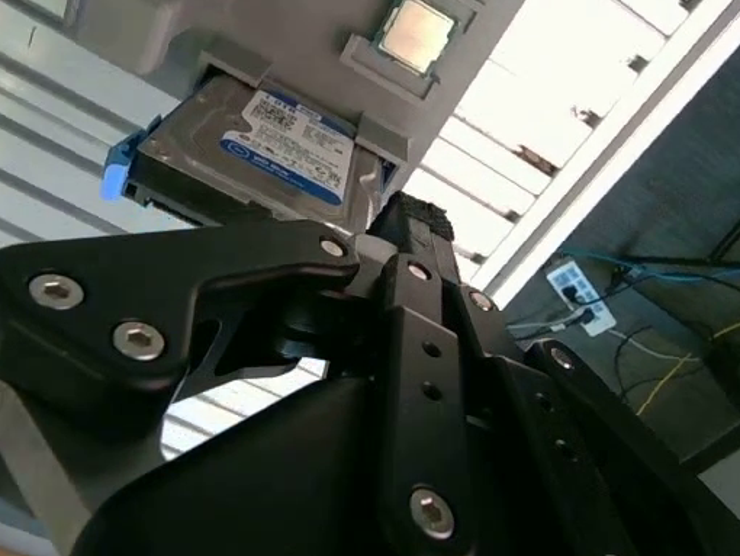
Which lies at a shorter distance from the camera: the point at (443,314) or the point at (498,383)?
The closer one is the point at (498,383).
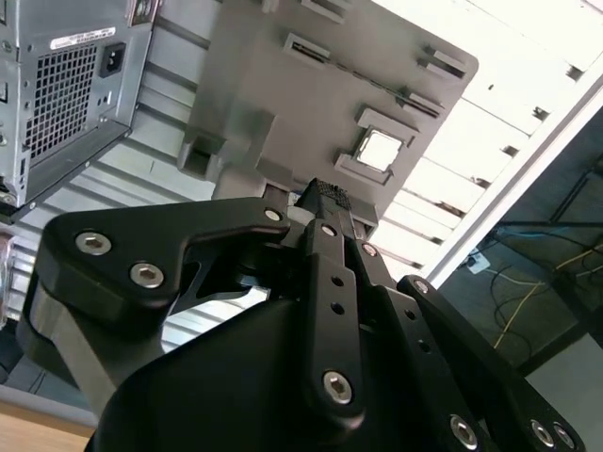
Which lies at a shorter distance from the camera: the point at (556,321) or the point at (233,201)?
The closer one is the point at (233,201).
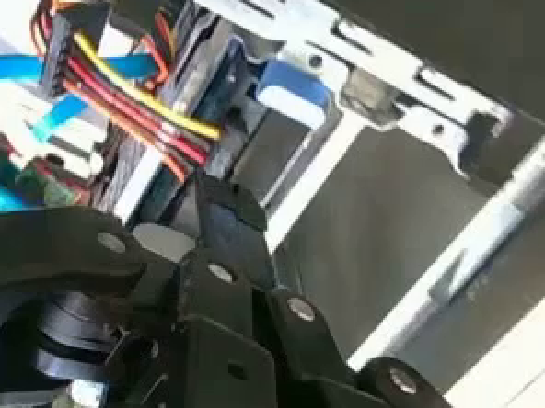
Which lies at a shorter distance from the camera: the point at (358,208) or the point at (448,250)?
The closer one is the point at (448,250).
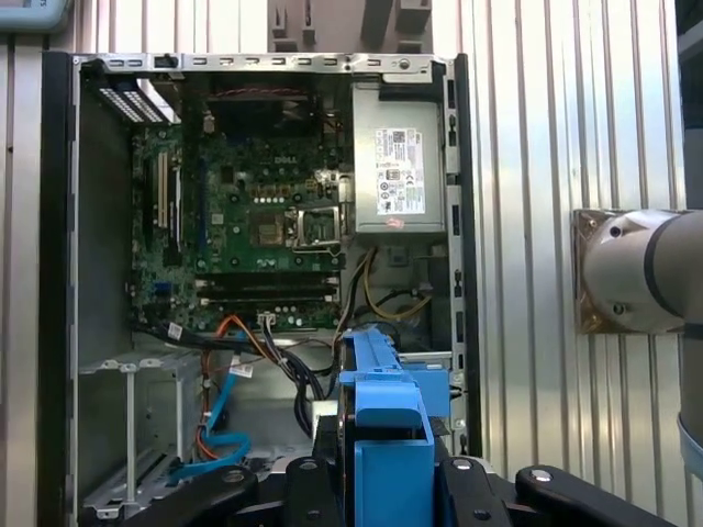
Which lies at a shorter distance from the camera: the point at (603,57) or the point at (456,83)?
The closer one is the point at (456,83).
